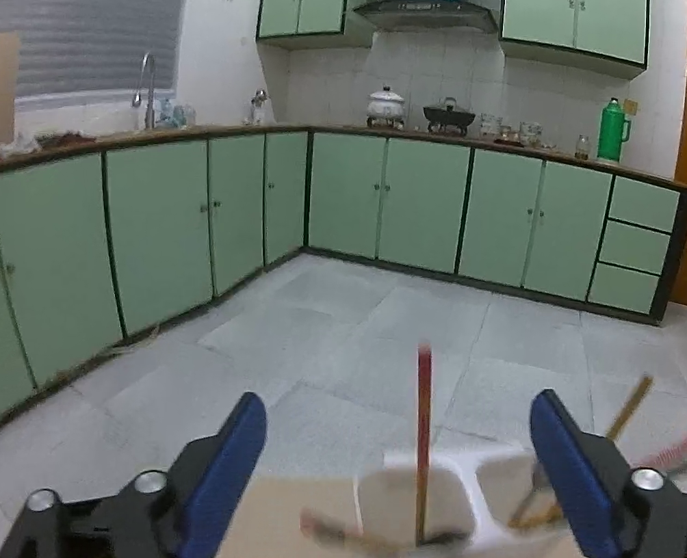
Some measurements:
(1) More than 3.1 meters between the camera and point [540, 54]?
Solution: nope
(2) I'm checking: point [666, 48] further than 0.7 meters from the camera?
Solution: yep
(3) Is point [508, 255] or is point [137, 302] the farther one from the camera?
Solution: point [508, 255]
(4) Check the photo: how much farther is point [271, 117] than point [105, 321]?
Solution: 1.42 meters
(5) how far between point [92, 349] and point [105, 321]
Solution: 0.11 meters
(6) Give me the depth of point [92, 349].
Solution: 1.31 meters
